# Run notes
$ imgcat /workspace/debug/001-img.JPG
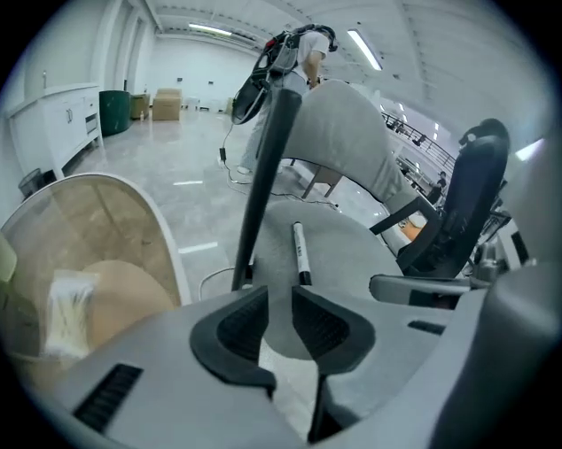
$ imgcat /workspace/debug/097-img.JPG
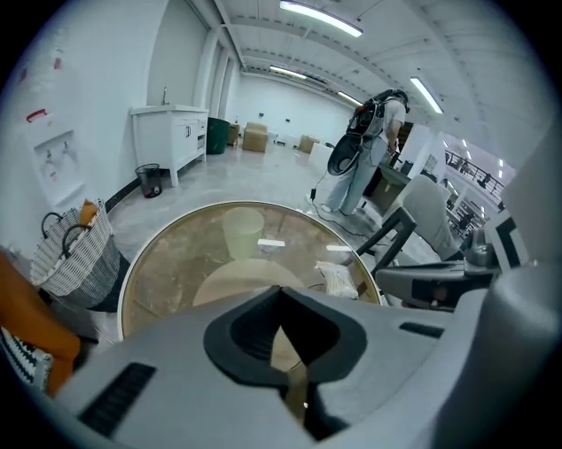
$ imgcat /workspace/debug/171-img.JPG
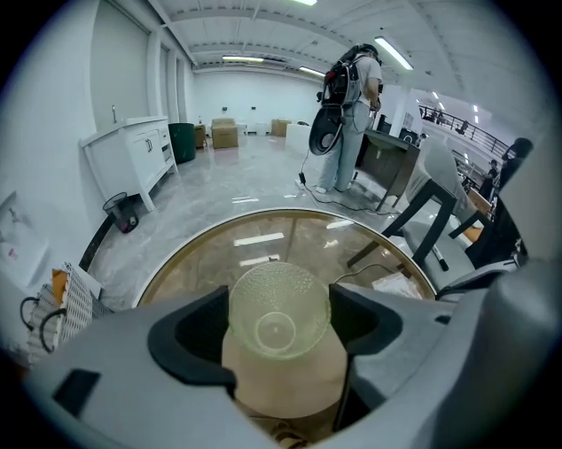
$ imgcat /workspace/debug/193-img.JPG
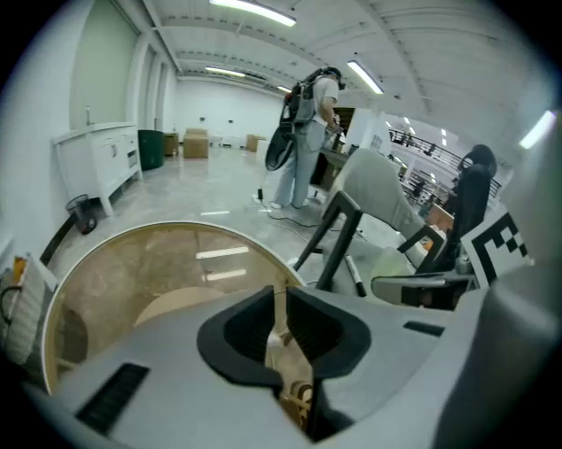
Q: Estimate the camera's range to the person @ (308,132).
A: approximately 100.3 centimetres
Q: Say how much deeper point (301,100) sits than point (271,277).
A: approximately 51.5 centimetres
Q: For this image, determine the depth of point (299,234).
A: approximately 120.3 centimetres
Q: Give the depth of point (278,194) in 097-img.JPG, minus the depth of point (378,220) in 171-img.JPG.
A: 42.1 centimetres
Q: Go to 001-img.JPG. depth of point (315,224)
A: approximately 29.9 centimetres
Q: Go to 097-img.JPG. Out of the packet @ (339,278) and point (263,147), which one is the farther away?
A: point (263,147)
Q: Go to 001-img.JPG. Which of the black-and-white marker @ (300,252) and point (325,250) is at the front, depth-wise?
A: the black-and-white marker @ (300,252)
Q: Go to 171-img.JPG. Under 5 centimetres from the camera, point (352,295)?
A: no
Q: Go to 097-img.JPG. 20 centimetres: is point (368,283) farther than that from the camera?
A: yes
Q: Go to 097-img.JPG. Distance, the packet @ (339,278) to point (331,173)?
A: approximately 115.3 centimetres
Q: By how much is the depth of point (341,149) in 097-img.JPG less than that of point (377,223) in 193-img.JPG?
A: 81.9 centimetres
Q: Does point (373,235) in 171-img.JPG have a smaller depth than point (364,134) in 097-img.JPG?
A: yes
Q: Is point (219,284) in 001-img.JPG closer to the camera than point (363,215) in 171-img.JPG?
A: yes
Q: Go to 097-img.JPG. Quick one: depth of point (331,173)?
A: approximately 119.7 centimetres
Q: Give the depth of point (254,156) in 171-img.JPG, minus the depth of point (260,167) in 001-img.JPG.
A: 211.9 centimetres
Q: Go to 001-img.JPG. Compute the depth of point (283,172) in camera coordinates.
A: approximately 156.1 centimetres
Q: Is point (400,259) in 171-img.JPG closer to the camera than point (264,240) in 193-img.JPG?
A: yes
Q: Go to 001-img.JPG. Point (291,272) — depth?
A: approximately 18.7 centimetres
